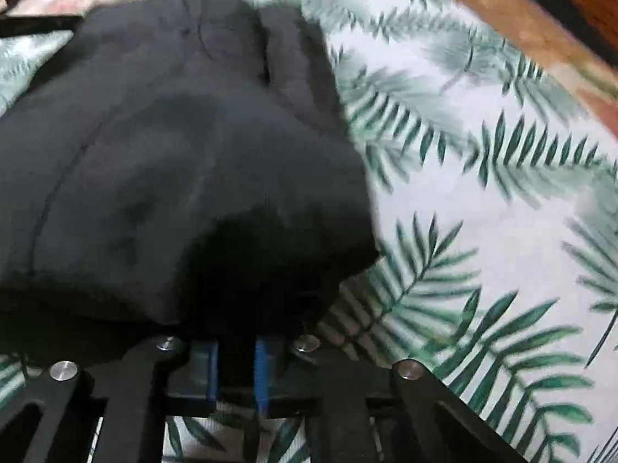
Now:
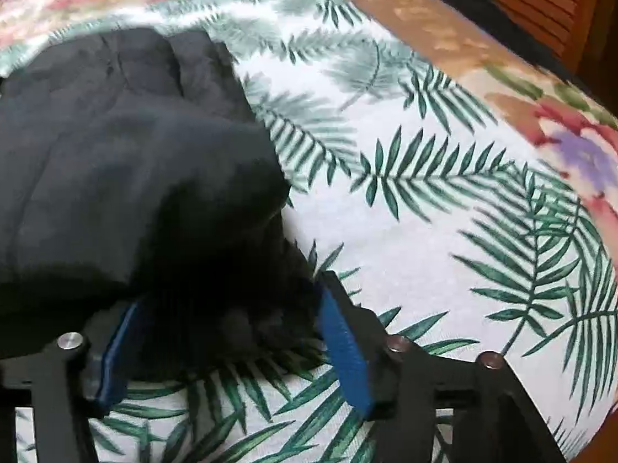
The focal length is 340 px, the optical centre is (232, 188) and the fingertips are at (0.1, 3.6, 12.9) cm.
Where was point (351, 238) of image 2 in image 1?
[469, 217]
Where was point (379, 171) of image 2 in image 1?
[488, 154]
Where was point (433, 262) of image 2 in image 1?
[545, 248]
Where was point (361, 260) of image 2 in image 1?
[479, 241]
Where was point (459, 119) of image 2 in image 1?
[554, 111]
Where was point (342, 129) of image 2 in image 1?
[447, 108]
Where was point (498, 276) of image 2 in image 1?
[598, 268]
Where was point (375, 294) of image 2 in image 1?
[494, 276]
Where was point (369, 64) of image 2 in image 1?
[464, 47]
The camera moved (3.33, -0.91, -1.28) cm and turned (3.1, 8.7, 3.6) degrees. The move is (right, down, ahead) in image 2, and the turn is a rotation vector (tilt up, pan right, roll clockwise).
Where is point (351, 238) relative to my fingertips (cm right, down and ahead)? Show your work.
Match in image 1: (469, 217)
Lens distortion: too large to triangulate
Depth ≈ 16.0 cm
Right of the camera ≈ 5.9 cm
Down from the camera ≈ 2.5 cm
From the fingertips = (right, down, depth) - fingertips = (5.9, 2.5, 16.0) - (0.1, 3.6, 12.9) = (5.8, -1.1, 3.1) cm
Between the fingers? no
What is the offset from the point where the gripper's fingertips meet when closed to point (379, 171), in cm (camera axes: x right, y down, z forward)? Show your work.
Match in image 1: (488, 154)
Lens distortion: too large to triangulate
Depth ≈ 18.5 cm
Right of the camera ≈ 8.6 cm
Down from the camera ≈ -1.0 cm
From the fingertips = (right, down, depth) - fingertips = (8.6, -1.0, 18.5) - (0.1, 3.6, 12.9) = (8.5, -4.6, 5.6) cm
Between the fingers? no
